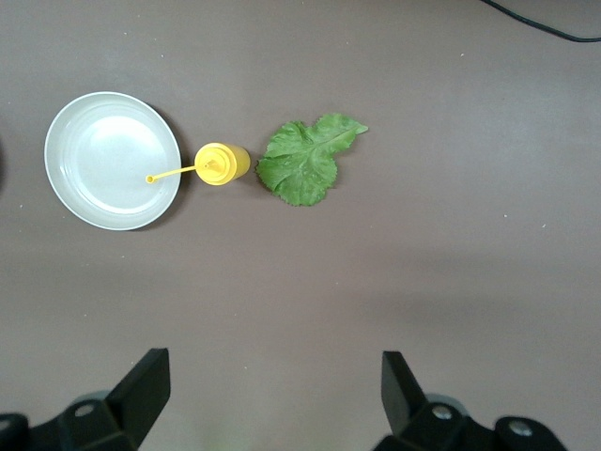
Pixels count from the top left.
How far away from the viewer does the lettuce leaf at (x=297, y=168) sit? 21.2 inches or so.
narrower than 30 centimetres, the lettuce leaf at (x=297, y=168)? yep
